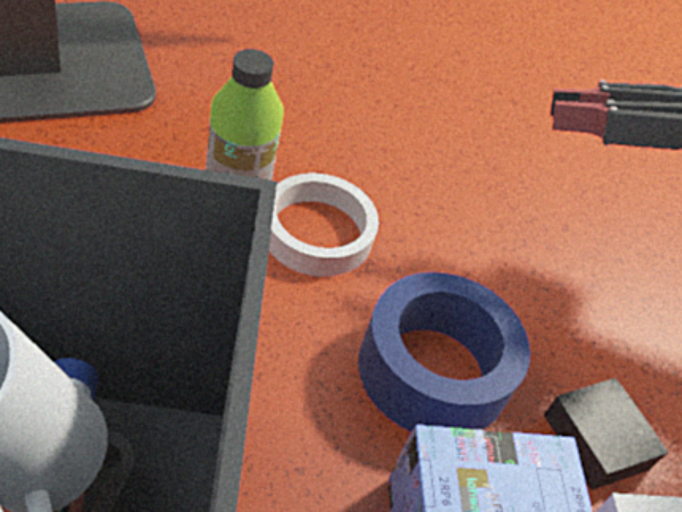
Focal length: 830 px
far object the point at x=59, y=87 vs the block at x=606, y=433: the point at x=59, y=87
the bottle at x=246, y=119 z distance from camera: 0.605 m
front-most of the mug at x=11, y=439, the point at x=638, y=373: the mug at x=11, y=439
the point at x=517, y=422 depth from viewpoint: 0.604 m
camera range to the point at x=116, y=61: 0.774 m
